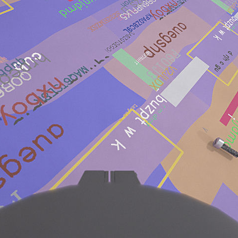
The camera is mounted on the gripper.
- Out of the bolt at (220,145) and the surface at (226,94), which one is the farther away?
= surface at (226,94)
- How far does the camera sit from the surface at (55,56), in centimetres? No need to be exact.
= 21
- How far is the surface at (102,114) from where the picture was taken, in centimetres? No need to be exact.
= 19
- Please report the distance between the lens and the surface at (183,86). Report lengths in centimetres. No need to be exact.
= 23
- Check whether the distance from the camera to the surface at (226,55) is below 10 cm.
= No.
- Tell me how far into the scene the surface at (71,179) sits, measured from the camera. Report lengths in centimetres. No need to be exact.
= 16
